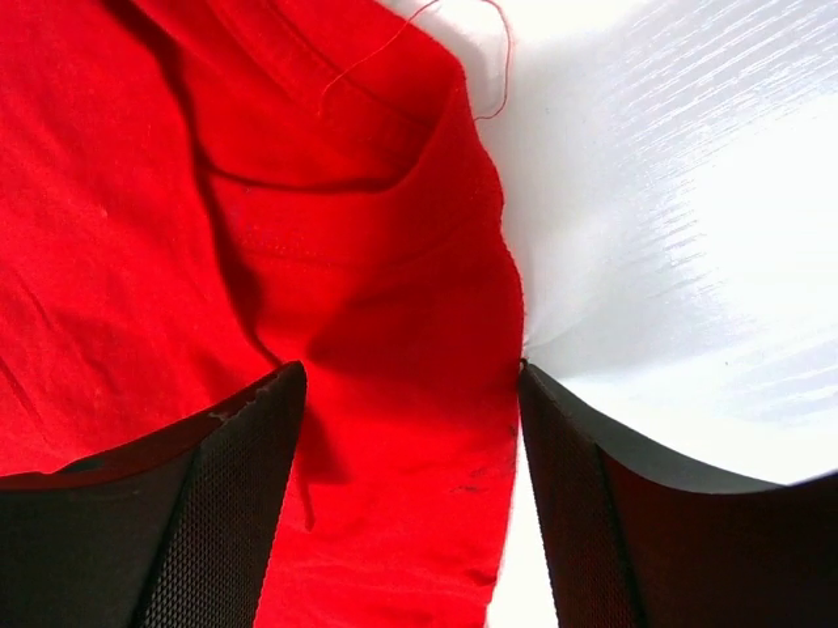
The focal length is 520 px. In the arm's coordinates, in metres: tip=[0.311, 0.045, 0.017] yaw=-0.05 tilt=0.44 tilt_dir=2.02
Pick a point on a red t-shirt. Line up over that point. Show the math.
Red t-shirt: pixel (237, 199)
Where the gripper would land: (410, 376)
Gap right in the image: about -0.045 m
Gap up in the image: about 0.049 m
Image right, in the arm's axes = (cos(yaw), sin(yaw)) = (cos(-0.05), sin(-0.05)) = (0.999, -0.050)
Image up, in the arm's axes = (-sin(yaw), cos(yaw)) = (0.050, 0.999)
Move = gap right * image right + gap up * image up = -0.045 * (0.999, -0.050) + 0.049 * (0.050, 0.999) = (-0.043, 0.051) m
Target = tip + move = (0.311, 0.045) + (-0.043, 0.051) = (0.268, 0.096) m
Distance to move = sqrt((-0.043)^2 + 0.051^2) = 0.067 m
Lined up already (within 0.02 m)? 0.067 >= 0.02, so no
